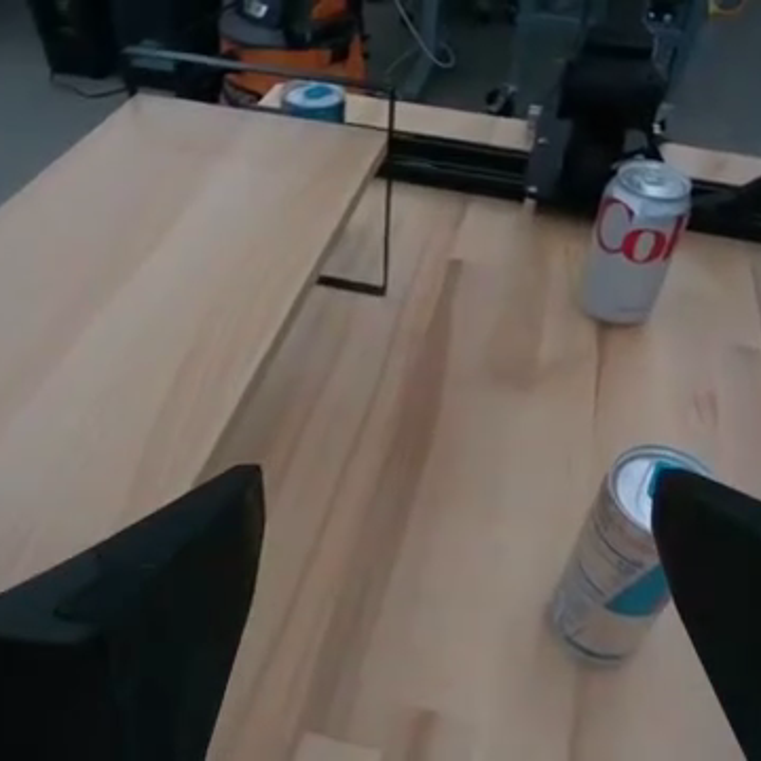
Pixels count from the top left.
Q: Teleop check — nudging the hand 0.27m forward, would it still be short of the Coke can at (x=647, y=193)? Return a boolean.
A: True
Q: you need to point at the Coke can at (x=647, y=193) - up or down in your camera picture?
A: Up
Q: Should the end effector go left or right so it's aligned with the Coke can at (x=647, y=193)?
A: Right
